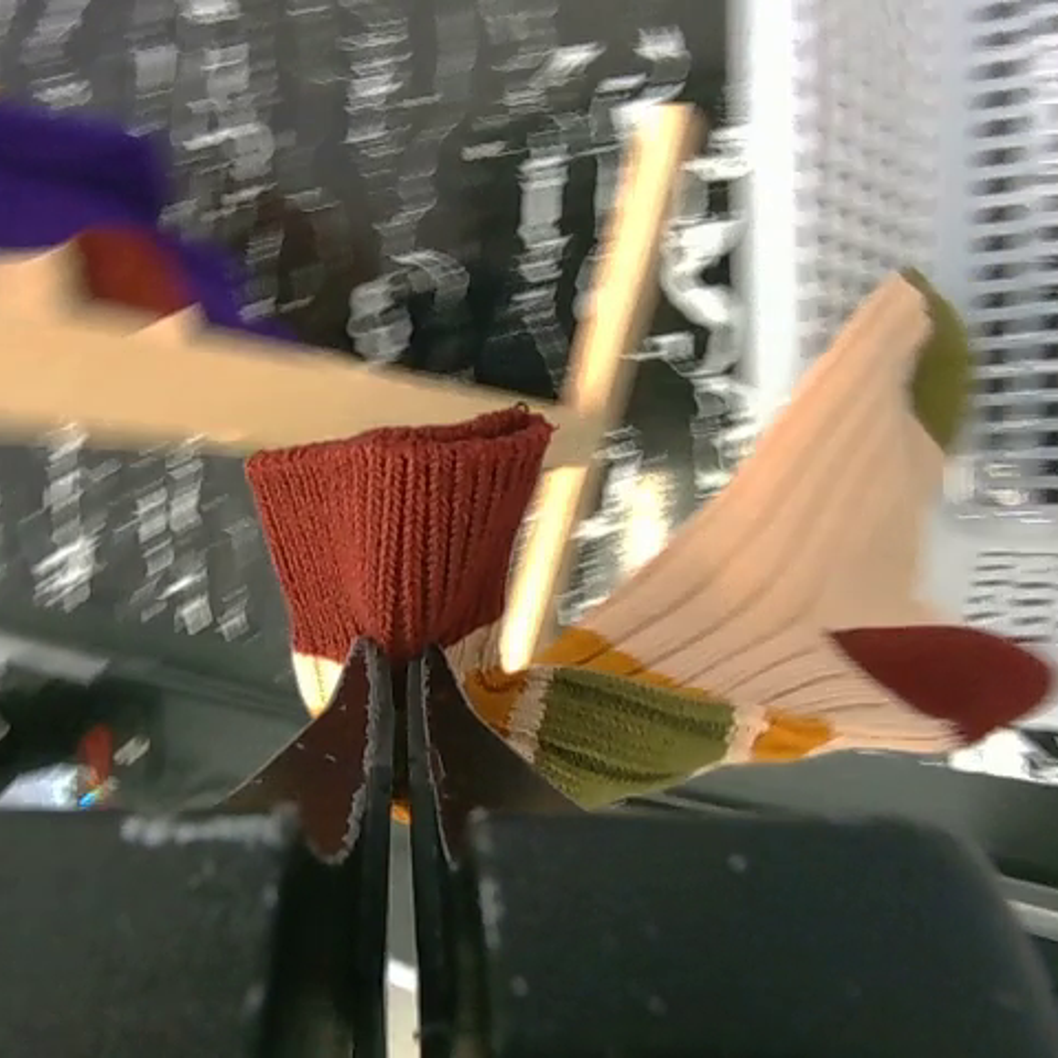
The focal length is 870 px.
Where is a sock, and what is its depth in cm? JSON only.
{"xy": [391, 527], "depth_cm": 12.6}
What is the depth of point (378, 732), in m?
0.10
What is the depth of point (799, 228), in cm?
23.3
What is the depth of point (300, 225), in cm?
48.8
